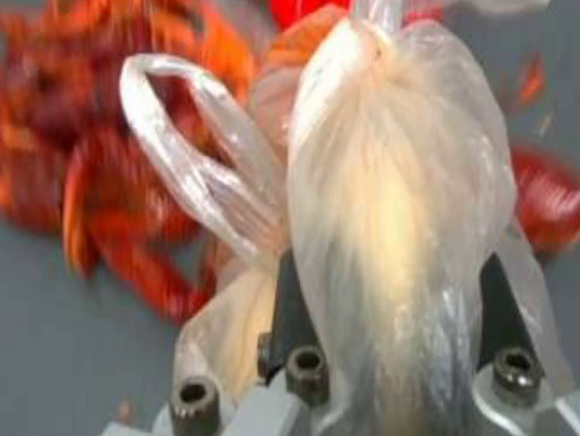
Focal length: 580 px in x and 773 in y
[INFO] the spot at (88,243) z-depth (metres): 0.240
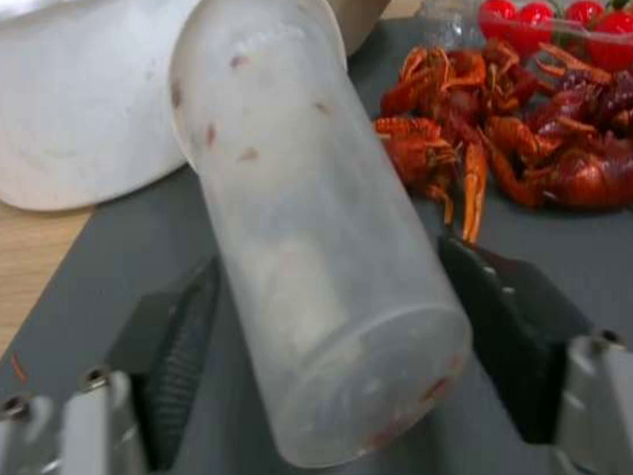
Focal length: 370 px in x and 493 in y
[INFO] the spot at (496,437) z-depth (metres): 0.120
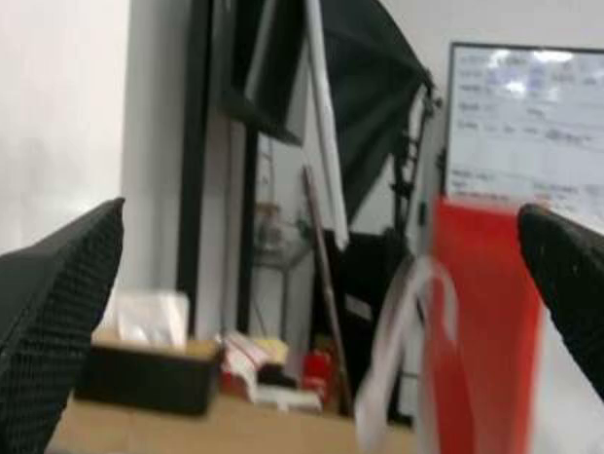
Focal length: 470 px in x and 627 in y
[INFO] the bag seen at (480,349) z-depth (metres): 0.248
